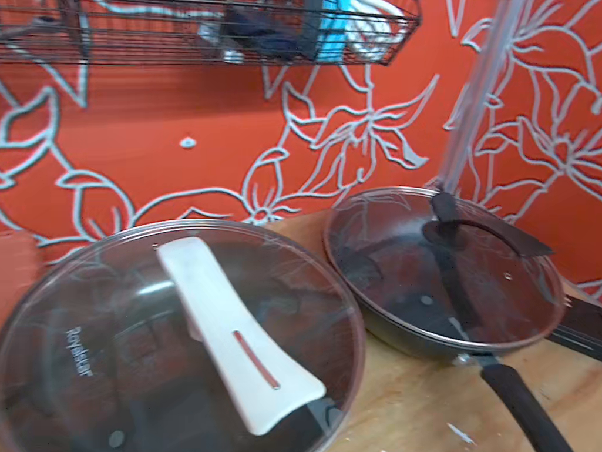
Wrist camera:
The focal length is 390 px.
Q: Depth reading at the spot at column 223, row 16?
A: about 0.410 m
Q: Could you check which is nearer to the camera, the spot at column 489, row 176 or the spot at column 177, row 253?
A: the spot at column 177, row 253
Q: is the spot at column 443, row 143 behind the spot at column 537, row 434 depth-wise
A: yep
Q: The spot at column 601, row 237 or the spot at column 93, row 110: which one is farther away from the camera?
A: the spot at column 601, row 237
